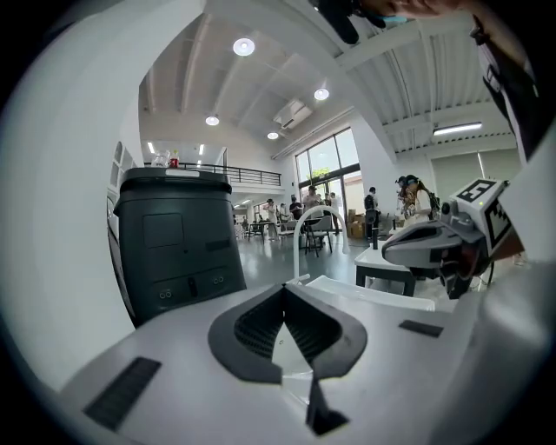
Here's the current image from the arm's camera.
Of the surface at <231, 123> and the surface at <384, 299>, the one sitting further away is the surface at <231, 123>.
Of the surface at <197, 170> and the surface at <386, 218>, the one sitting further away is the surface at <386, 218>.
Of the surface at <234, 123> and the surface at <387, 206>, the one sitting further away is the surface at <234, 123>.
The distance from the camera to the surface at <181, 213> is 0.45 meters.
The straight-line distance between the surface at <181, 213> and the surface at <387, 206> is 4.78 meters.
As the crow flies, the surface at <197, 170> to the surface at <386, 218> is 4.60 meters.
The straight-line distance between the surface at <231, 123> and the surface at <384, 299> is 6.72 meters.
